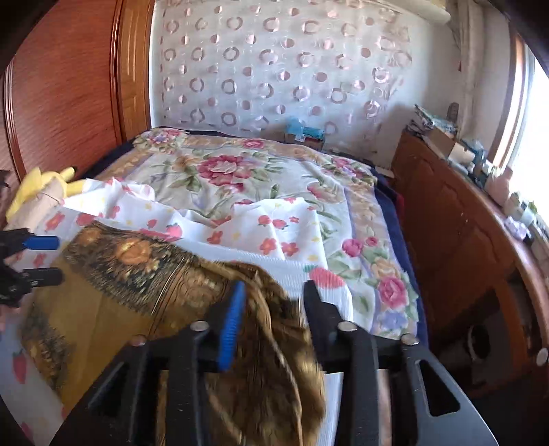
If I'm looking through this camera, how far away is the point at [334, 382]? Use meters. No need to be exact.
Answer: I'd estimate 0.17 m.
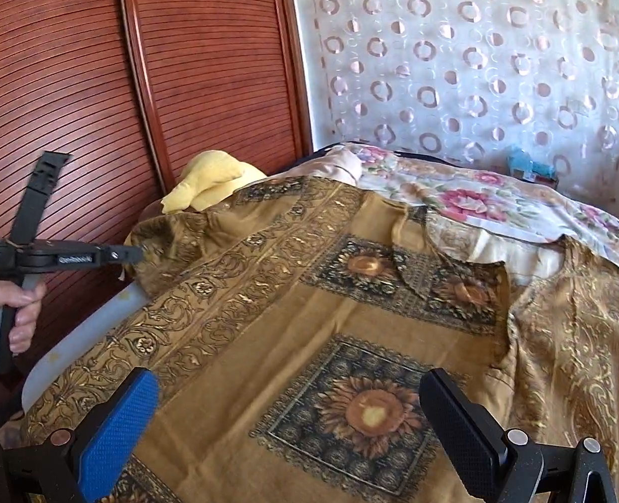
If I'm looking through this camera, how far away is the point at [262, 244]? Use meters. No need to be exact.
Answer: I'd estimate 0.33 m.
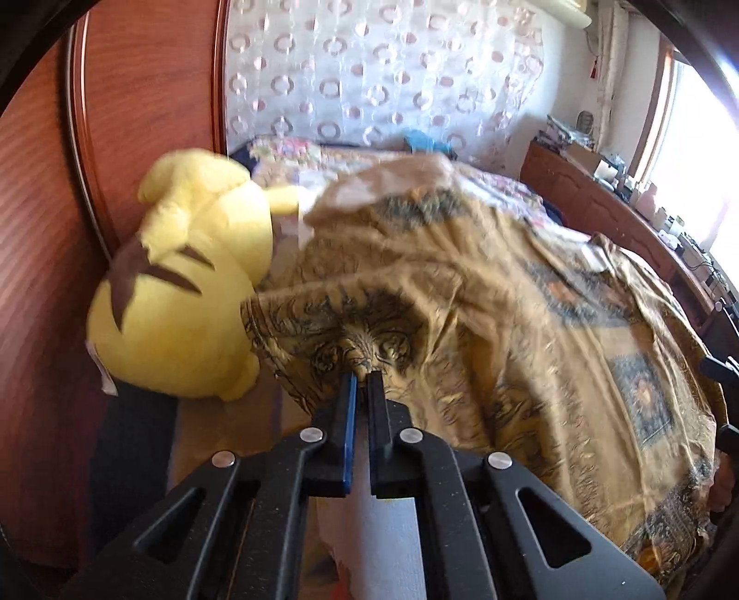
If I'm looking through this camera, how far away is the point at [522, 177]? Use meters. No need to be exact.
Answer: I'd estimate 1.81 m.
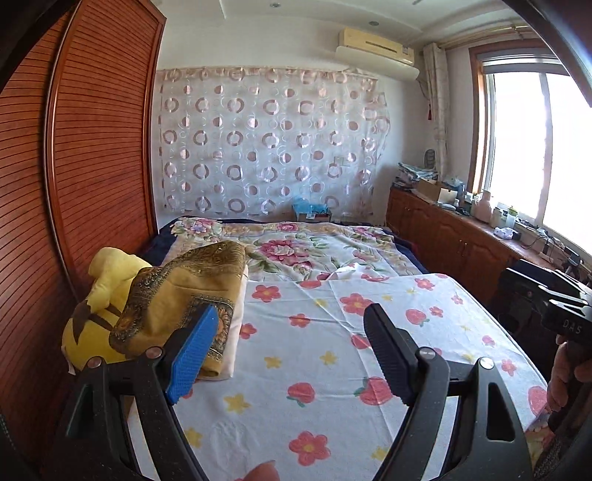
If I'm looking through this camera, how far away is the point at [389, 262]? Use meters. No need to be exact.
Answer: I'd estimate 1.11 m.
